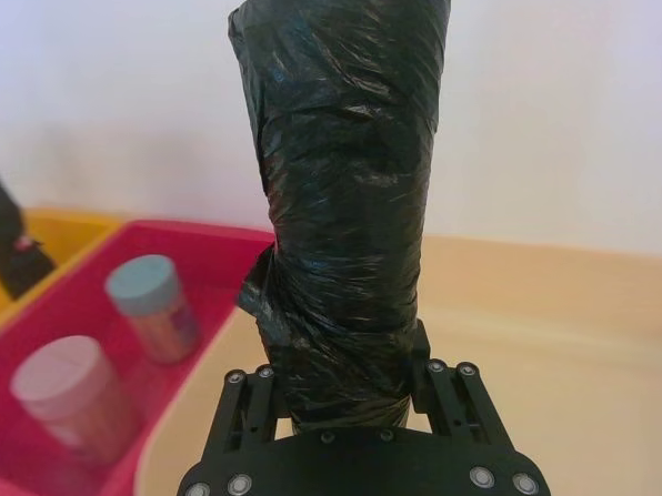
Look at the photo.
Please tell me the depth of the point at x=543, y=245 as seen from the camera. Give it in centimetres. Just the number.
31.3
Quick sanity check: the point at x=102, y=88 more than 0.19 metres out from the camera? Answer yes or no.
yes
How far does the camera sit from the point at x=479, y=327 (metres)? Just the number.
0.359
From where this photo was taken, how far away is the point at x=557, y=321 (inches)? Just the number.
13.4
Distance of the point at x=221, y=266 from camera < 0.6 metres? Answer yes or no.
yes
